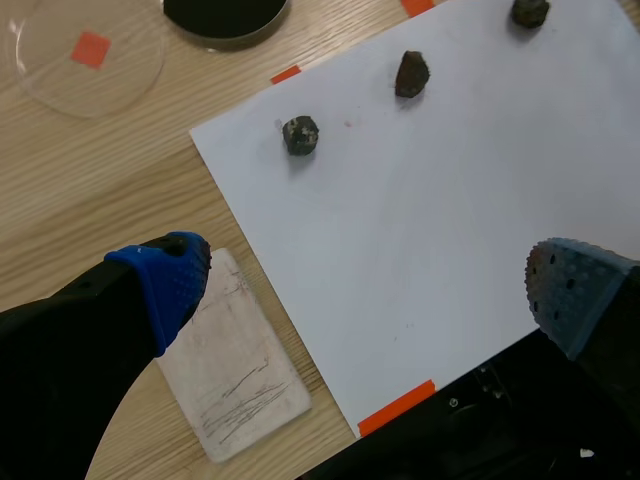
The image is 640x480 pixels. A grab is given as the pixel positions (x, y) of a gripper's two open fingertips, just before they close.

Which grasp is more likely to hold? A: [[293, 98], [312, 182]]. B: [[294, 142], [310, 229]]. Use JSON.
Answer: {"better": "A", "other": "finger_hits_object"}

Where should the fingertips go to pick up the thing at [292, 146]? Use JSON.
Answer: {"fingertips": [[263, 140], [335, 140]]}

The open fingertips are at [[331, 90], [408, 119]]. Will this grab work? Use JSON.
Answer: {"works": false, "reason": "misses"}

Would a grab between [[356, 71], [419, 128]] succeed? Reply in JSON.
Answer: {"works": false, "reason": "misses"}

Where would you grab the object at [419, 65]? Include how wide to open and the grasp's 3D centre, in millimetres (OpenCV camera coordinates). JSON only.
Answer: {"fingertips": [[377, 74], [441, 84]], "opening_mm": 40, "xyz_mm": [54, -105, 245]}

